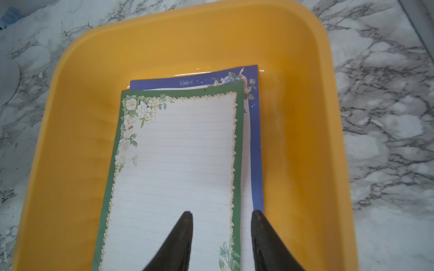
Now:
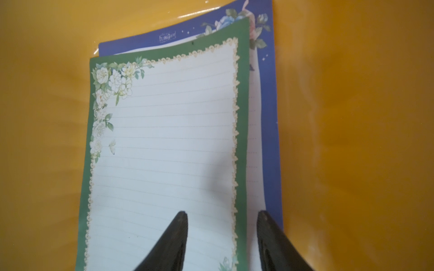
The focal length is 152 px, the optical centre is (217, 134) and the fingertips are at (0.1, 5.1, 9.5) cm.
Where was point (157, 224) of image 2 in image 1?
[168, 221]
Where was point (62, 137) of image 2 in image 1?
[95, 150]
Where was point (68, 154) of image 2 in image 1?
[96, 165]
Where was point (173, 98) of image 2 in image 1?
[188, 126]
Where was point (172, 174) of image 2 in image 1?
[183, 181]
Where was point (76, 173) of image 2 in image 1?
[101, 181]
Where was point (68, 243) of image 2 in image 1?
[88, 241]
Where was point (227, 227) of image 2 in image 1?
[225, 218]
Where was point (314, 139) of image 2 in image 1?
[283, 158]
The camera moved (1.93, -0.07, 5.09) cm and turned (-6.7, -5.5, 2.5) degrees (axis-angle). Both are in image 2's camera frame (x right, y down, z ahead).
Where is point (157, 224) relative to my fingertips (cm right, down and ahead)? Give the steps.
Same point in image 1: (168, 221)
Lens distortion: small
With the camera's turn undone = (168, 221) rotated by (6.7, 5.5, -2.5) degrees = (189, 199)
Disparity in x = 189 - 157 = 32 px
Pixels from centre = 189 - 217 = -28 px
Depth = (focal length * move right - pixels from centre * move ahead) / disparity = (152 * 1.93 - (-28) * 5.09) / 32 = (293.36 - (-142.52)) / 32 = 435.88 / 32 = 13.6 cm
Right of the camera ~ -5.4 cm
Down from the camera ~ 7.6 cm
From the fingertips = (right, down, depth) - fingertips = (-5.4, 7.6, 13.6) - (0.1, 5.1, 9.5) = (-5.5, 2.5, 4.1) cm
Would the fingertips close on that exact spot? no
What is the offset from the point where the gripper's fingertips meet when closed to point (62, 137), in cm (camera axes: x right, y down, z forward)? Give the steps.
Same point in image 1: (95, 150)
Lens distortion: small
With the camera's turn undone = (95, 150) rotated by (6.7, 5.5, -2.5) degrees = (118, 136)
Disparity in x = 118 - 62 = 56 px
Pixels from centre = 118 - 217 = -99 px
Depth = (focal length * move right - pixels from centre * move ahead) / disparity = (152 * 1.93 - (-99) * 5.09) / 56 = (293.36 - (-503.91)) / 56 = 797.27 / 56 = 14.2 cm
Right of the camera = (x - centre x) * depth / focal length = (62 - 217) * 14.2 / 152 = -14.5 cm
Down from the camera = (y - centre y) * depth / focal length = (137 - 134) * 14.2 / 152 = 0.3 cm
From the fingertips = (right, down, depth) - fingertips = (-14.5, 0.3, 14.2) - (0.1, 5.1, 9.5) = (-14.6, -4.8, 4.7) cm
Would the fingertips close on that exact spot? no
